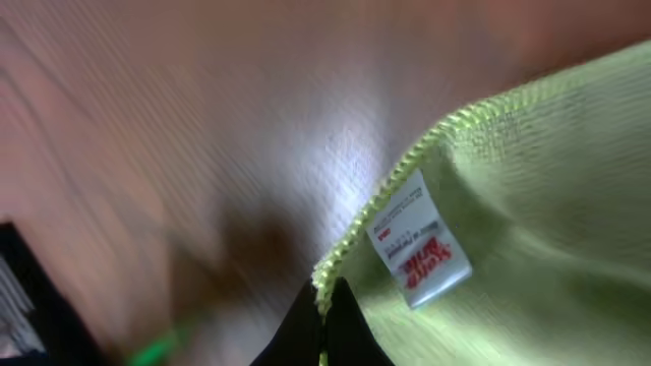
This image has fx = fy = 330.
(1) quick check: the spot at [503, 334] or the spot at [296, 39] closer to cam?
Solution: the spot at [503, 334]
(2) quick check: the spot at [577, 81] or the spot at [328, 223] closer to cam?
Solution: the spot at [577, 81]
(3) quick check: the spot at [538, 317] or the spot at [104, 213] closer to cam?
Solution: the spot at [538, 317]
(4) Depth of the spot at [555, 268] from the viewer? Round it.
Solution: roughly 12 centimetres
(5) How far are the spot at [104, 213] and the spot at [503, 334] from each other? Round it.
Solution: roughly 28 centimetres
